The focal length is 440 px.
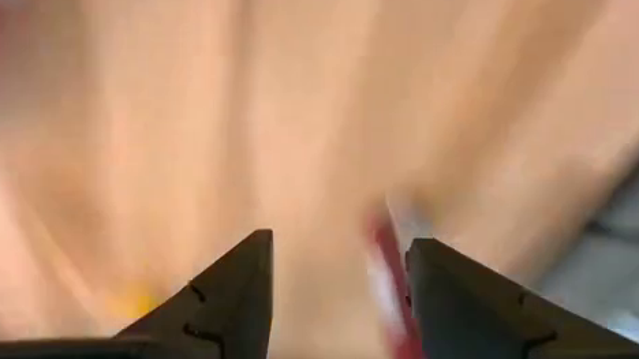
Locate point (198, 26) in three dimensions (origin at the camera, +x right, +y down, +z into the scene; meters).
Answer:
(-0.041, -0.051, 0.146)

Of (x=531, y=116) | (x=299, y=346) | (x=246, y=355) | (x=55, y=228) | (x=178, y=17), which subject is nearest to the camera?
(x=246, y=355)

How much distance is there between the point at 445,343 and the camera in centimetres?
8.7

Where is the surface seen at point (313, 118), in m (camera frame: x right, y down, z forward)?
(-0.003, -0.024, 0.176)

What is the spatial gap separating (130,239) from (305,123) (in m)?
0.110

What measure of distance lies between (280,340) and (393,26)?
0.227m

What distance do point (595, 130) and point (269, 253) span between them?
0.169 meters

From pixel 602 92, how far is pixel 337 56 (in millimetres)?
110

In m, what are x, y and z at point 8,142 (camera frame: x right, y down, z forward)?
(-0.124, -0.015, 0.170)

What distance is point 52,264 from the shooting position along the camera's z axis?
224 mm

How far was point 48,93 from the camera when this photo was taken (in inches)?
6.20

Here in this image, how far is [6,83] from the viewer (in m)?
0.153

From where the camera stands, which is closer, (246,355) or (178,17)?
(246,355)

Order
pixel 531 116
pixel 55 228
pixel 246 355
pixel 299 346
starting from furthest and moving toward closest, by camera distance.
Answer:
pixel 299 346, pixel 55 228, pixel 531 116, pixel 246 355

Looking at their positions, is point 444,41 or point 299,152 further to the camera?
point 299,152

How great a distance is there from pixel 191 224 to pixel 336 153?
0.080 meters

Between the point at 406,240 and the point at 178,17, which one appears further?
the point at 406,240

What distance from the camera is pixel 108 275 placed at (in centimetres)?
23.5

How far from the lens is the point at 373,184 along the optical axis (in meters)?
0.205

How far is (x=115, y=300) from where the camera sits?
0.252 meters

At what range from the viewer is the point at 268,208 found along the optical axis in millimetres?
209

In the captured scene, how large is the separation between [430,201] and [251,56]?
112mm

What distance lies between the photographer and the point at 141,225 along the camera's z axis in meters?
0.211
